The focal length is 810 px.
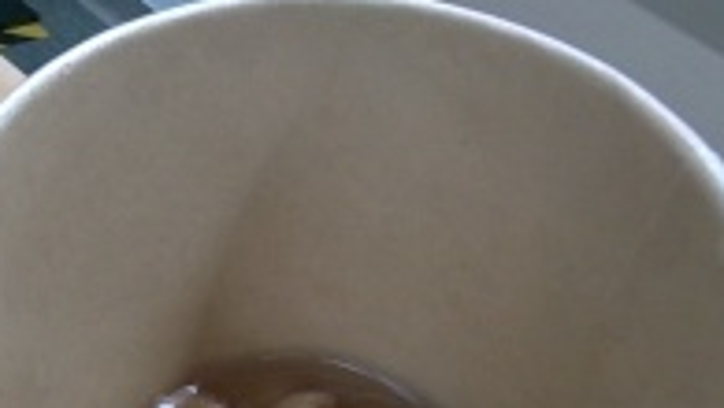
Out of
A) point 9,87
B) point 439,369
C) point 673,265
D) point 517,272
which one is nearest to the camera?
point 673,265

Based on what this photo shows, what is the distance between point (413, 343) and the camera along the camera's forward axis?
139 mm

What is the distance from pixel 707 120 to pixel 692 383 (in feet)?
4.388

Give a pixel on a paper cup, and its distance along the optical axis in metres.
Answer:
(358, 339), 0.145 metres

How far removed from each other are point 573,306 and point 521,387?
0.073 feet

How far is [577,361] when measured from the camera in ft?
0.345

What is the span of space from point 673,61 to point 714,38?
2.39 inches

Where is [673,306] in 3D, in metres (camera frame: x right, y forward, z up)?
(0.032, 0.089, -0.011)

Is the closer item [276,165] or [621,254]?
[621,254]

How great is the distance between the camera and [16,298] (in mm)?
84

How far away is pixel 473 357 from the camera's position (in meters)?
0.130

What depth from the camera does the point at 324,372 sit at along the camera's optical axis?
0.148 metres

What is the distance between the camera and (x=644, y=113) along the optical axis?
0.092 m

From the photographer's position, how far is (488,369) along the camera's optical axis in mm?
128

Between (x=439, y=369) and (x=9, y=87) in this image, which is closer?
(x=439, y=369)

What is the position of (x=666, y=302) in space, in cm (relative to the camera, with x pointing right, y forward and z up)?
(3.2, 9.0, -1.1)

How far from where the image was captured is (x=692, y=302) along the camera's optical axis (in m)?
0.087
